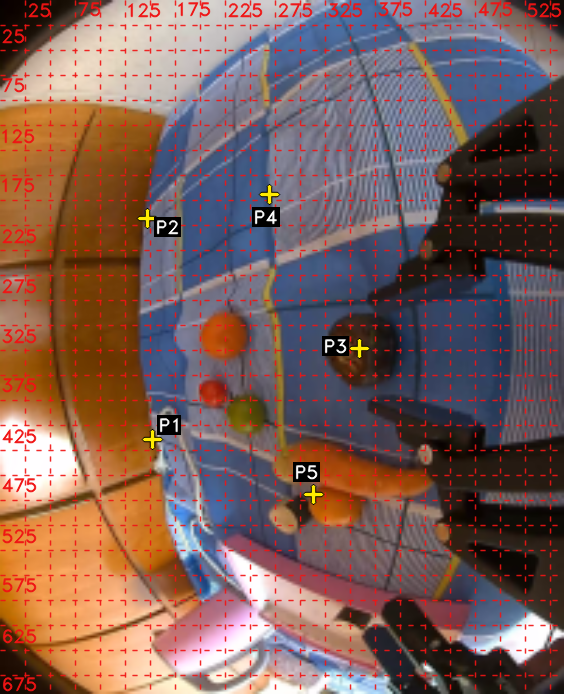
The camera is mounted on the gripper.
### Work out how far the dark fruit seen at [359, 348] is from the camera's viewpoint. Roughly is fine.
5 inches

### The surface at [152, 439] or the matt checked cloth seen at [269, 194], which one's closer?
The matt checked cloth seen at [269, 194]

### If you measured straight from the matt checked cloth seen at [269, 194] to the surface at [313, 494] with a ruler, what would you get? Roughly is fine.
9 inches

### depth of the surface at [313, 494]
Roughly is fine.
7 inches

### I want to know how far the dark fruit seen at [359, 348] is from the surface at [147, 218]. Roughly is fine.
17 inches

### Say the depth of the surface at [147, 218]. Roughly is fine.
14 inches

